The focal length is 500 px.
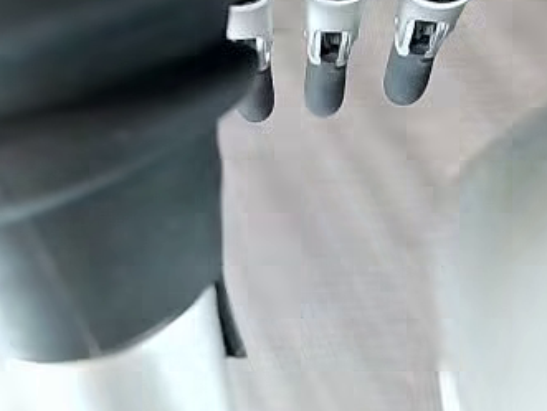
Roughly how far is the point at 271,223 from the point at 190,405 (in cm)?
64.4

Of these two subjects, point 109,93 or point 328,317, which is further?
point 328,317

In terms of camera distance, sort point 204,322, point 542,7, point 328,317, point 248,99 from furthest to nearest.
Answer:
point 328,317 → point 542,7 → point 248,99 → point 204,322

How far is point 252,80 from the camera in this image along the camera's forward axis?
6.5 centimetres

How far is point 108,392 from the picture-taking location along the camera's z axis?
6.5cm

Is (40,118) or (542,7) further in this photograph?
(542,7)

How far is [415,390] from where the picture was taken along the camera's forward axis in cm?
60.8

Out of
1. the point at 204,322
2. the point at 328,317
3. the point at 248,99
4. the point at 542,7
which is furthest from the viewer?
the point at 328,317

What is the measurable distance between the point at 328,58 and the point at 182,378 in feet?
0.417

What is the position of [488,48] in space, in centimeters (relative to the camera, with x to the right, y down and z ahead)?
(25.3, -18.4, 56.6)

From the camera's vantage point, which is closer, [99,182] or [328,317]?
[99,182]

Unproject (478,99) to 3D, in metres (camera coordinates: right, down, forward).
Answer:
(0.242, -0.124, 0.573)

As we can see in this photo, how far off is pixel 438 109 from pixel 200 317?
584 millimetres

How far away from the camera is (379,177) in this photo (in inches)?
24.97

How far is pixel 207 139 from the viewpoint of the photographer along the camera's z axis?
0.064 meters

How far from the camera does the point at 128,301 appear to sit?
2.45 inches

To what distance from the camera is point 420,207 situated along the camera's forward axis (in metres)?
0.606

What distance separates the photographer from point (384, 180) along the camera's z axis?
632 mm

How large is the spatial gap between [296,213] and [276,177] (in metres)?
0.060

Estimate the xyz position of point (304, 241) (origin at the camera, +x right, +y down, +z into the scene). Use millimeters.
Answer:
(43, 49, 686)

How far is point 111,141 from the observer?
2.08 inches

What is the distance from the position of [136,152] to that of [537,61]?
23.56 inches
